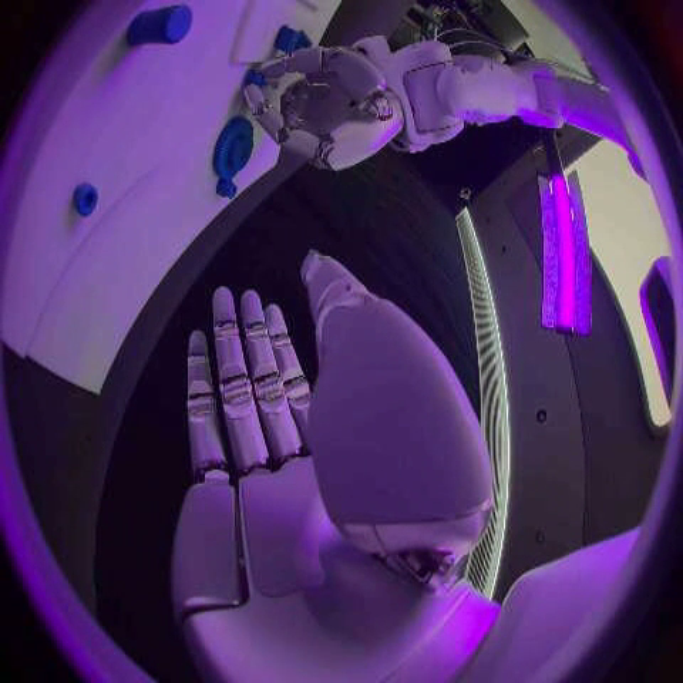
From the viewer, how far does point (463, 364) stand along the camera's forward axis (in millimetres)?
1429

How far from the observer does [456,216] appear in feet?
8.716

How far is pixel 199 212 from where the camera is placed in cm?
17.1

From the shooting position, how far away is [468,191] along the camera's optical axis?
226.0 centimetres

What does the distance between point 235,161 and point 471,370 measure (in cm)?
196.4

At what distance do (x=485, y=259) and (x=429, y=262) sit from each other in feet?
4.032

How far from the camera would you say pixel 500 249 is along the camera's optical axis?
1742mm

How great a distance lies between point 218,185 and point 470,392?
183.4 centimetres

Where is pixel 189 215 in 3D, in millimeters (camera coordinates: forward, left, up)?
(156, 159, 110)

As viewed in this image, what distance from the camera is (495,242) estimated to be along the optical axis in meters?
1.814

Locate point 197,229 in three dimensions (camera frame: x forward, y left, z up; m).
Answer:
(0.183, 0.169, 0.109)

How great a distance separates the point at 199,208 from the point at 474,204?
355.5 centimetres

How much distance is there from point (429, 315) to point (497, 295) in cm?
123.4

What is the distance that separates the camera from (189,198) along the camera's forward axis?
0.142 metres

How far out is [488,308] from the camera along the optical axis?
175.5 centimetres

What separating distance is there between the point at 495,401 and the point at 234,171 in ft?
6.878

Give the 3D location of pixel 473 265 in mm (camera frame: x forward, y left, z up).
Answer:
(2126, -1845, 818)

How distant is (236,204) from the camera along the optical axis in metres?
0.268
